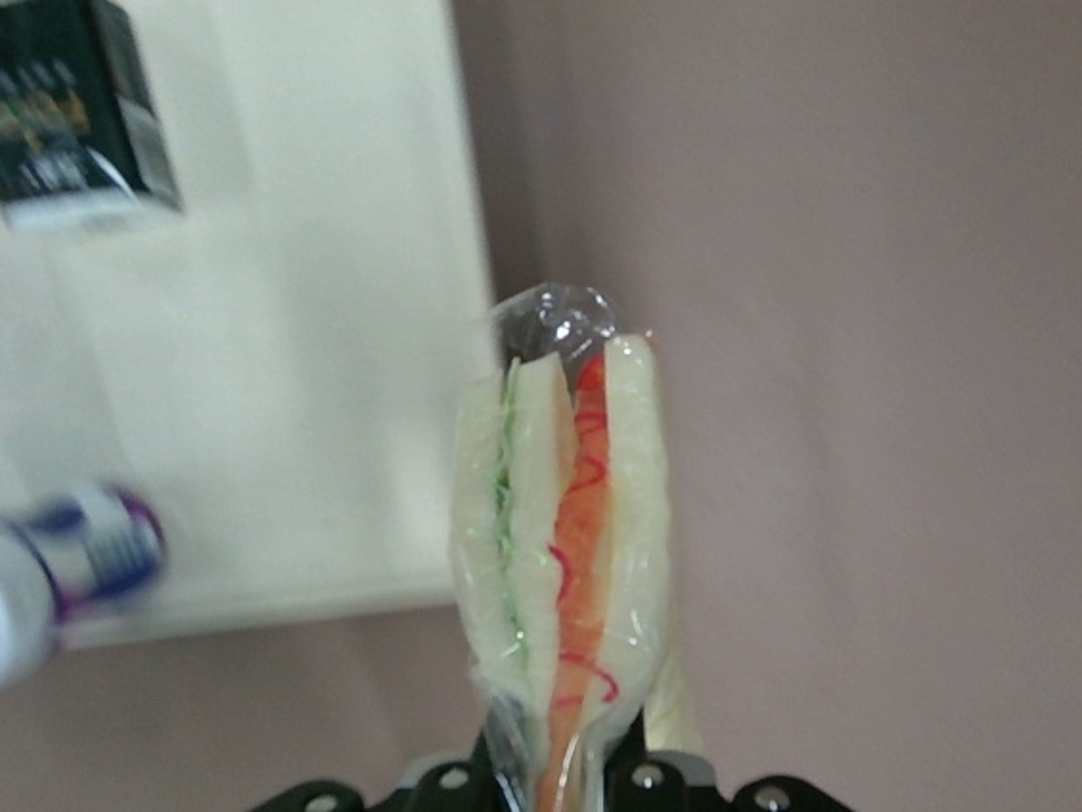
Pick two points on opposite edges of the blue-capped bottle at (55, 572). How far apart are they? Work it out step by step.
Actual size ≈ 4.3 cm
Endpoints: (13, 514), (83, 610)
Apparent size = sqrt((83 - 13)^2 + (610 - 514)^2) = 119 px
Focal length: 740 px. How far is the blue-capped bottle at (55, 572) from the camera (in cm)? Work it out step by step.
Depth = focal length * actual size / apparent size = 740 * 4.3 / 119 = 26.7 cm
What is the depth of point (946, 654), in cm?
31.4
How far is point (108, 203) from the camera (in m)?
0.258
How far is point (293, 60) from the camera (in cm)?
27.6
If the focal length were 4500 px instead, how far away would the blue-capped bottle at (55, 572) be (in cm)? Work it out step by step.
Depth = focal length * actual size / apparent size = 4500 * 4.3 / 119 = 162.6 cm
